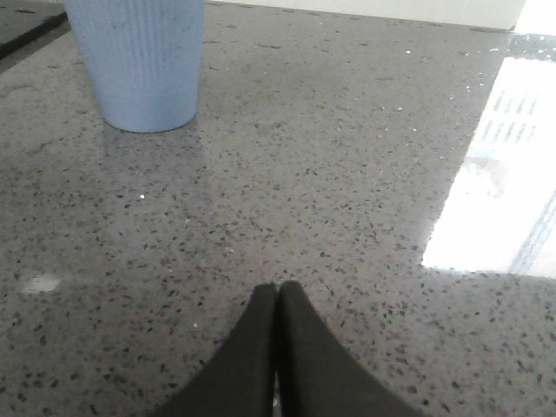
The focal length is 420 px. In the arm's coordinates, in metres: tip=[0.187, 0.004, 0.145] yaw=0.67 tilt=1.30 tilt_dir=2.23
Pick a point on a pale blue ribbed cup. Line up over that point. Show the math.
Pale blue ribbed cup: pixel (138, 61)
Where the gripper would land: (279, 379)
Offset right in the picture: about -0.072 m
Offset up in the picture: about 0.141 m
Picture right, in the arm's axes = (cos(yaw), sin(yaw)) = (cos(0.67), sin(0.67)) = (0.784, 0.621)
Picture up, in the arm's axes = (-sin(yaw), cos(yaw)) = (-0.621, 0.784)
Move = offset right * picture right + offset up * picture up = -0.072 * (0.784, 0.621) + 0.141 * (-0.621, 0.784) = (-0.144, 0.066) m
New position = tip + move = (0.187, 0.004) + (-0.144, 0.066) = (0.043, 0.070) m
Distance to move = sqrt((-0.144)^2 + 0.066^2) = 0.158 m
Lined up to begin with (within 0.02 m)? 0.158 >= 0.02, so no
